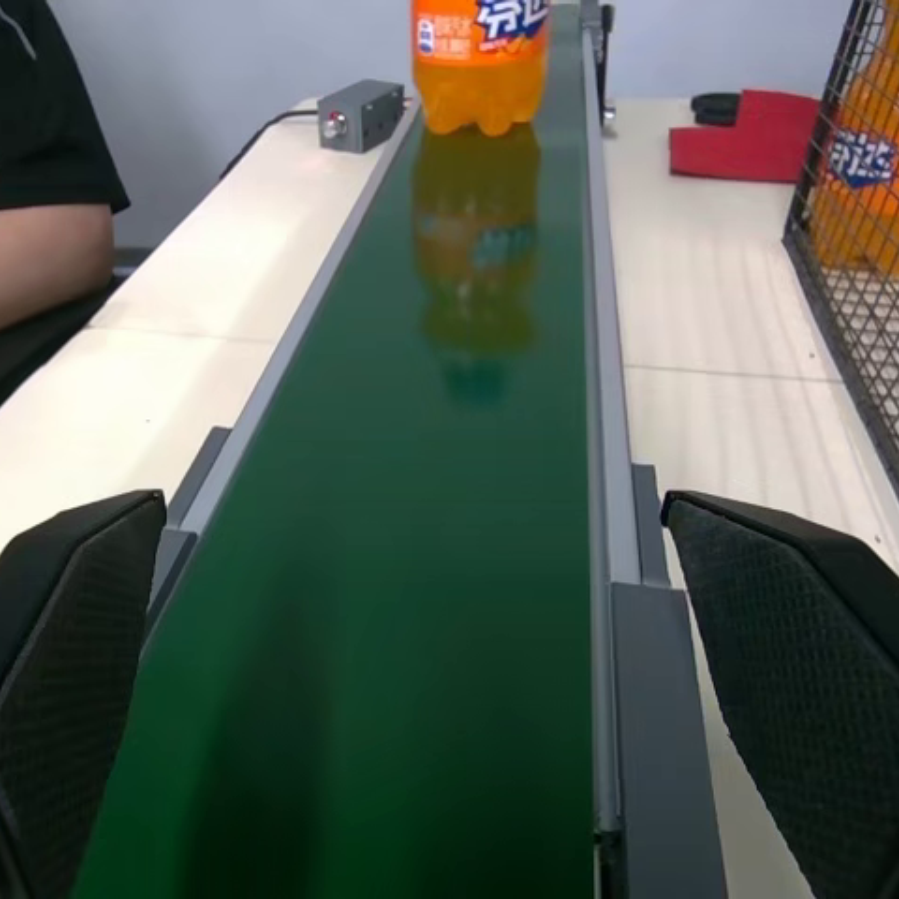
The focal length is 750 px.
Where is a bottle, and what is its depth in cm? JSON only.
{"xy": [480, 66], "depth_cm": 32.3}
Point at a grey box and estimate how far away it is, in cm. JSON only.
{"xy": [364, 111], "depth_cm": 53.1}
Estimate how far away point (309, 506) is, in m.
0.163
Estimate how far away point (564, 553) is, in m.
0.144
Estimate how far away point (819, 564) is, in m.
0.071
